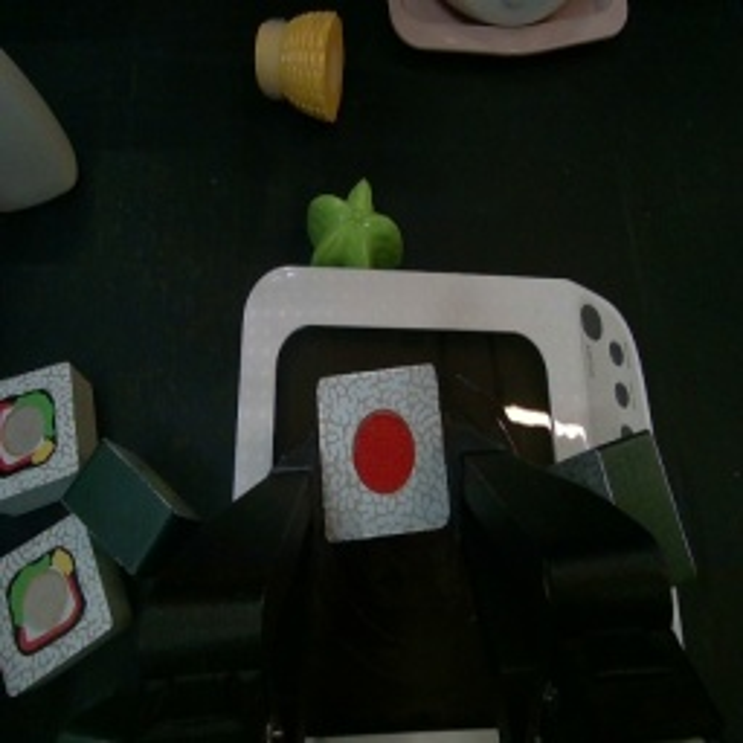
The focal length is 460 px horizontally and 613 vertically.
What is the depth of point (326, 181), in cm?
24.3
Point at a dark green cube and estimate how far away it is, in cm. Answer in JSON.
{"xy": [120, 503], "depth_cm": 16.4}
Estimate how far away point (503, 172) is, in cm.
25.0
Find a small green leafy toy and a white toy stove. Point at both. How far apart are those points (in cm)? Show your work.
Small green leafy toy: pixel (355, 224), depth ≈ 20.4 cm
White toy stove: pixel (294, 306), depth ≈ 18.8 cm
Offset in the image plane ≈ 3.8 cm
Depth offset = 20.4 − 18.8 = 1.6 cm
Distance = √(offset in the image plane² + depth offset²) = √(3.8² + 1.6²) = 4.1 cm
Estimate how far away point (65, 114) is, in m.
0.241
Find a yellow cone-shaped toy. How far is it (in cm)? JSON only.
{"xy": [303, 56], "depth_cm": 22.2}
